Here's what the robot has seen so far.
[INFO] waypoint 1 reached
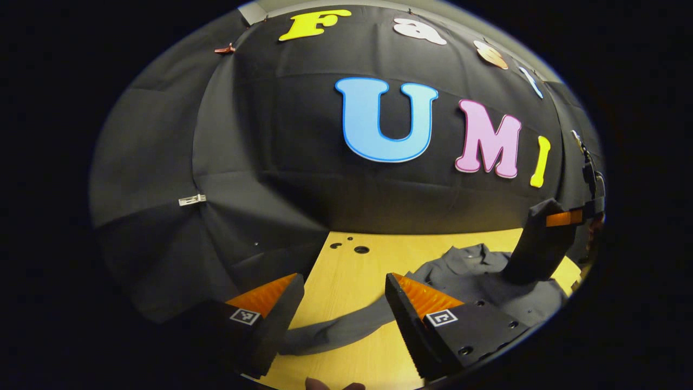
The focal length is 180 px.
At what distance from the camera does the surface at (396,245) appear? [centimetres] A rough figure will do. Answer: 61
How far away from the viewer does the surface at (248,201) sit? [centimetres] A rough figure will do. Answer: 52
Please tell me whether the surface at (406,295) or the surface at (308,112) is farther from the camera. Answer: surface at (308,112)
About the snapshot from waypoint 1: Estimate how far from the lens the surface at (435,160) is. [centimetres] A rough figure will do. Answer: 52
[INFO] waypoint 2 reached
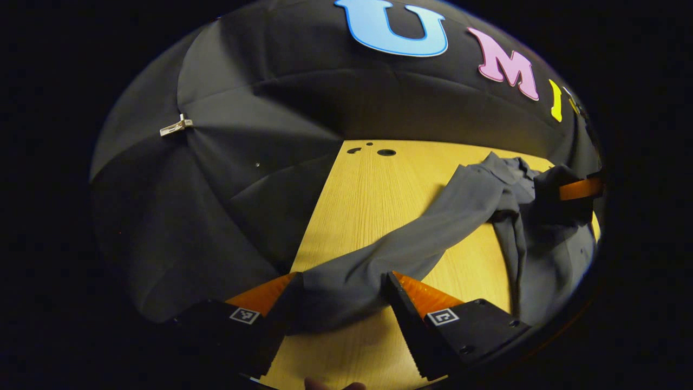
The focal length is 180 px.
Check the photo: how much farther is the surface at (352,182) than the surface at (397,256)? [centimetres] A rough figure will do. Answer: 18
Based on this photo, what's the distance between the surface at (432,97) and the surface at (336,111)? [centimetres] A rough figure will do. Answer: 30
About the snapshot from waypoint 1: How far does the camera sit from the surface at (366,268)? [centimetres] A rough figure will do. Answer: 48
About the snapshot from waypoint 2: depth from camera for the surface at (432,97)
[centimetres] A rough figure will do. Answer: 38
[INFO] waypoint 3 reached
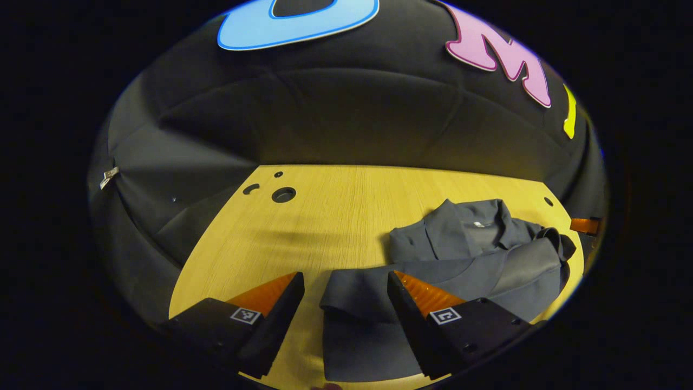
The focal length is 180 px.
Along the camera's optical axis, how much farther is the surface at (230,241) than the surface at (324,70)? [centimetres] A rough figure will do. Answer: 5
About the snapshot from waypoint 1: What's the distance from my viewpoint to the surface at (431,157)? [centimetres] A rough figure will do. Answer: 51
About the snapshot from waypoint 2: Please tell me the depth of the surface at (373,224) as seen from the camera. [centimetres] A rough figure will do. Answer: 25
